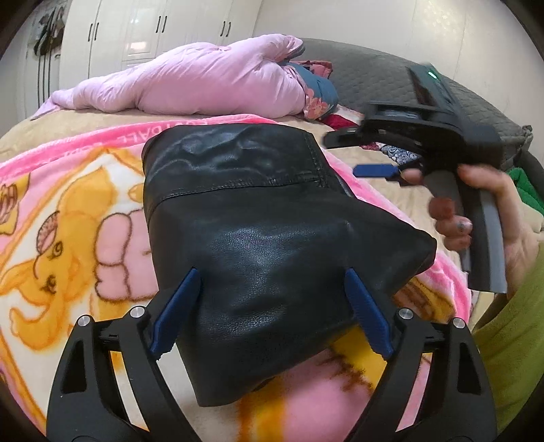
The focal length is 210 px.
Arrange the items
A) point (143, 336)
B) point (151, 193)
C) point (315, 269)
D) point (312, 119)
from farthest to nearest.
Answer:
point (312, 119), point (151, 193), point (315, 269), point (143, 336)

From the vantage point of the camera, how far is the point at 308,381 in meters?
0.134

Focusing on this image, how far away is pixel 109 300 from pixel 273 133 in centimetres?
25.5

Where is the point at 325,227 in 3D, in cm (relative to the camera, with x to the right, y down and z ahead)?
(3.8, 0.8, 14.5)

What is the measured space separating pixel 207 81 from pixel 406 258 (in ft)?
2.314

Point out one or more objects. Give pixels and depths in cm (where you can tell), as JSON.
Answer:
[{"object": "blue floral pillow", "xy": [319, 91], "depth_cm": 84.0}, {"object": "black leather garment", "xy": [258, 217], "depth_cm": 14.9}, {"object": "dark grey padded headboard", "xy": [374, 71], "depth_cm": 95.0}, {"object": "rolled pink quilt", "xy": [204, 78], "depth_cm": 54.5}, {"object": "pink cartoon blanket", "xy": [68, 217]}]

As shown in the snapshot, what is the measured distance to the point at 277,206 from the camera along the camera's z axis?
0.538 ft

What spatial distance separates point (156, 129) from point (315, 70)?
124.0 cm

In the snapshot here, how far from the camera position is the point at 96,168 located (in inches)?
11.33

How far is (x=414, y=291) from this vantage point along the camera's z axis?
0.746ft

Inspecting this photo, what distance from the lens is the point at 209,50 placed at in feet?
1.780

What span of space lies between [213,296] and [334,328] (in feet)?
0.238

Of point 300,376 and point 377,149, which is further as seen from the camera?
point 377,149

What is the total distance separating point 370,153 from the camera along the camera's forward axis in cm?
75.7

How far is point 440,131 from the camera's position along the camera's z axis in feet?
0.349

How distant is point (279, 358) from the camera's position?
94 millimetres

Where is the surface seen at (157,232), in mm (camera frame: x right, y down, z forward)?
(-94, 13, 154)

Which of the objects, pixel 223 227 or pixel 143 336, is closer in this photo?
pixel 143 336
